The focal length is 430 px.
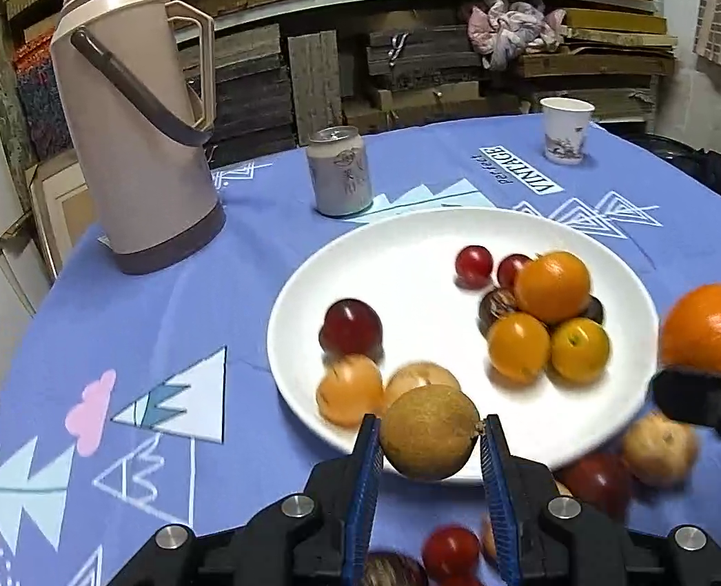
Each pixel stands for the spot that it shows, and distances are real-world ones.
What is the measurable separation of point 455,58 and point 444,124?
793mm

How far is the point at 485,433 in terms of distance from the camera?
0.347ft

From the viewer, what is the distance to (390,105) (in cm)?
135.9

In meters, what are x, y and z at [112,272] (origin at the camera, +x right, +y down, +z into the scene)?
(-0.322, -0.030, 0.480)

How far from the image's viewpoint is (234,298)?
0.379 metres

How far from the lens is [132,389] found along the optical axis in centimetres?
30.7

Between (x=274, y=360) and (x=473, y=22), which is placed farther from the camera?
(x=473, y=22)

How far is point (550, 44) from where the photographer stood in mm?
1171

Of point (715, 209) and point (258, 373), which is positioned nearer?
point (258, 373)

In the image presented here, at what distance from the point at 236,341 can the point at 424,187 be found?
0.296m

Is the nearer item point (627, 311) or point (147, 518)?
point (147, 518)

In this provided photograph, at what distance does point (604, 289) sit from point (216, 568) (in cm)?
30.2

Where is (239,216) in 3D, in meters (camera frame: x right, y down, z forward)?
(-0.156, -0.097, 0.521)

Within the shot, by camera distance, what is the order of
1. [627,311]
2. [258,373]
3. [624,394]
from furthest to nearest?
[258,373]
[627,311]
[624,394]

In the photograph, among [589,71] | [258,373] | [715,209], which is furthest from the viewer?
[589,71]

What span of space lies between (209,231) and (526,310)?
386 millimetres

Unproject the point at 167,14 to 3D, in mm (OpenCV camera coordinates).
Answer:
(-229, -308, 363)

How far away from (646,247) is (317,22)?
1308 mm

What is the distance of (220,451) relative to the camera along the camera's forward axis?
0.248 metres

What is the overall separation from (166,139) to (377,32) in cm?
111.3

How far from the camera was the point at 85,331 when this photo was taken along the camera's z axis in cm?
38.5

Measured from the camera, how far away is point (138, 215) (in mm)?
428

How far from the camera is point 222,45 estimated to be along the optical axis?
46.23 inches
